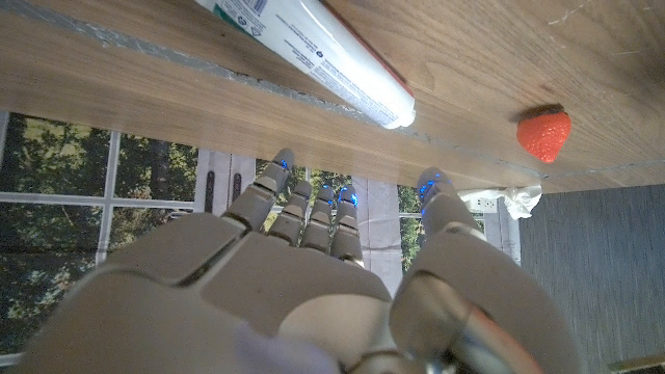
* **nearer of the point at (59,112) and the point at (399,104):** point at (399,104)
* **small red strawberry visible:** Yes.
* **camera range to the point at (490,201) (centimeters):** 70.9
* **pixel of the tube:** (313,52)
